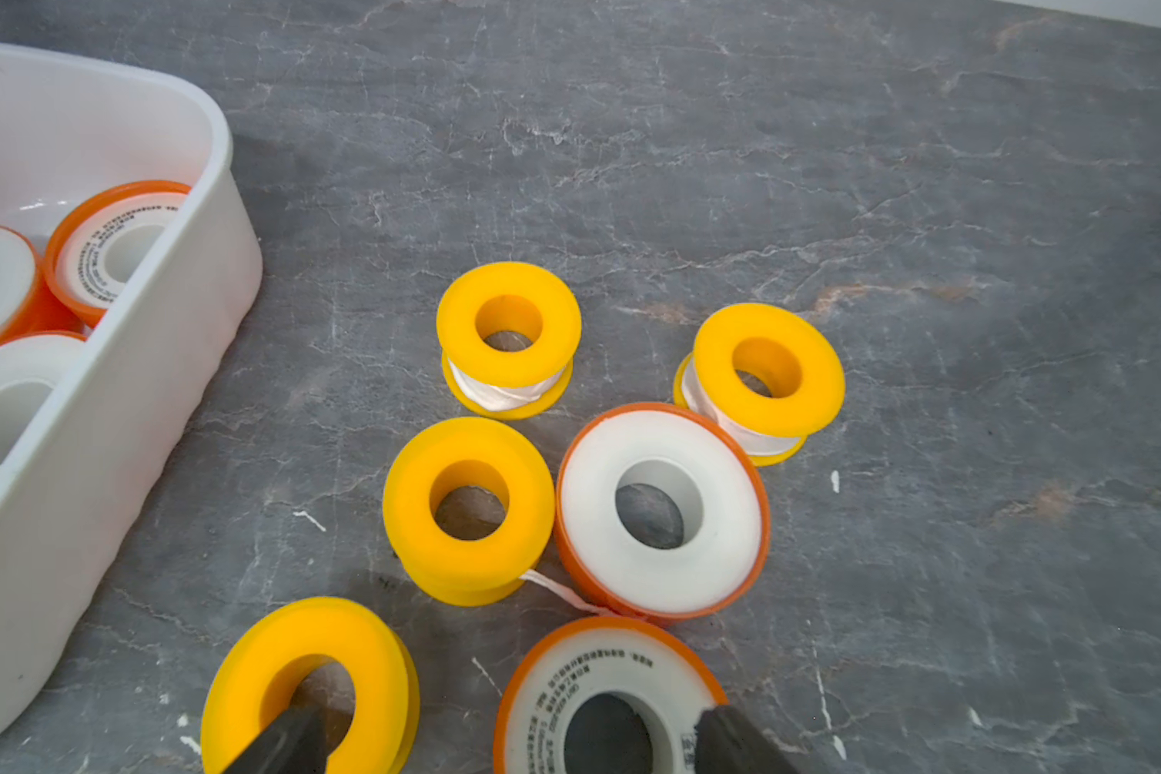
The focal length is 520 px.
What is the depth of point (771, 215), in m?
0.268
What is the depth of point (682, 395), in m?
0.220
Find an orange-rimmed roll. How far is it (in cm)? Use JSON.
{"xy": [649, 444], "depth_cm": 18.8}
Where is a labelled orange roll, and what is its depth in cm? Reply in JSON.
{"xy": [105, 236], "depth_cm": 21.9}
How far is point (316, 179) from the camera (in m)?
0.273
